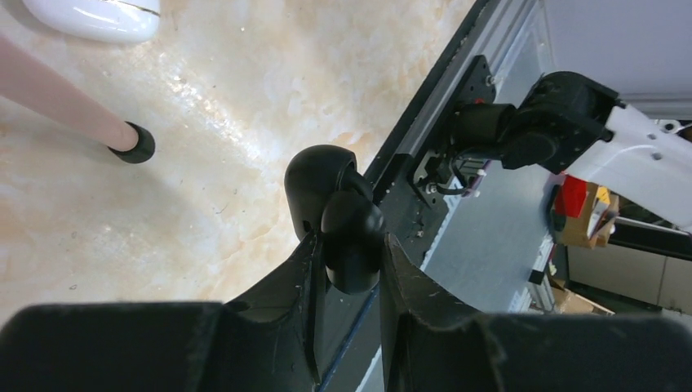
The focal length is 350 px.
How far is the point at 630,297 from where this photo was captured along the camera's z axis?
3.902 meters

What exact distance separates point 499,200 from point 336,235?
0.502 meters

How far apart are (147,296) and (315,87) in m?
0.186

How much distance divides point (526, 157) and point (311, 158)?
282mm

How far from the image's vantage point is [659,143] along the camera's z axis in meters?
0.293

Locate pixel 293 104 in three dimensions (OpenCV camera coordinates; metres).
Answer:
(-0.044, -0.068, 0.264)

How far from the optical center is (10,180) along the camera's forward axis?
16.2cm

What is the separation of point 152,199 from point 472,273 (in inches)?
18.03

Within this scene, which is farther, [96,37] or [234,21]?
[234,21]

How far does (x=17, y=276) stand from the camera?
0.170 meters

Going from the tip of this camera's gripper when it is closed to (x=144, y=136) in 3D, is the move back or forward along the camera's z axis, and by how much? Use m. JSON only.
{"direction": "forward", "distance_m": 0.027}

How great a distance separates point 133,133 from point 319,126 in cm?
14.4

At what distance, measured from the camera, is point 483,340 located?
0.038m

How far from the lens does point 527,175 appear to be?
631 millimetres

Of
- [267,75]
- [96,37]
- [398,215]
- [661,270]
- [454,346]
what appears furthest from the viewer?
[661,270]

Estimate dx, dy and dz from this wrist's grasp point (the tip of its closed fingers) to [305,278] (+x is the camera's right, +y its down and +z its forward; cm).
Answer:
(-1.2, 0.3, -5.4)

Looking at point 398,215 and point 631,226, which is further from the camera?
point 631,226

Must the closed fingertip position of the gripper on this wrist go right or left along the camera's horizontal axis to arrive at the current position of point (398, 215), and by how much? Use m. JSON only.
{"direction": "right", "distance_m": 0.050}

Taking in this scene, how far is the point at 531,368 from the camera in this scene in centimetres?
3.2

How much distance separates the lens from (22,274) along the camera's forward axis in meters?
0.171

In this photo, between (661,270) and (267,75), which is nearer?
(267,75)

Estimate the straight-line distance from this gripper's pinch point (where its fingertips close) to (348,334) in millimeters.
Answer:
237

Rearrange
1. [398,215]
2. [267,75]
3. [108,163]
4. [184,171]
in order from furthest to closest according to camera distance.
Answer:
1. [398,215]
2. [267,75]
3. [184,171]
4. [108,163]

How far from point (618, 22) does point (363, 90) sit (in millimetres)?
477

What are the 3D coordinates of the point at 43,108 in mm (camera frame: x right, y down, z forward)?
(-91, -26, 103)

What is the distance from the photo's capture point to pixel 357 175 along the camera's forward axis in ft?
0.435

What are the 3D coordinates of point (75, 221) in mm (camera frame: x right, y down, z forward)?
(-144, 13, 182)
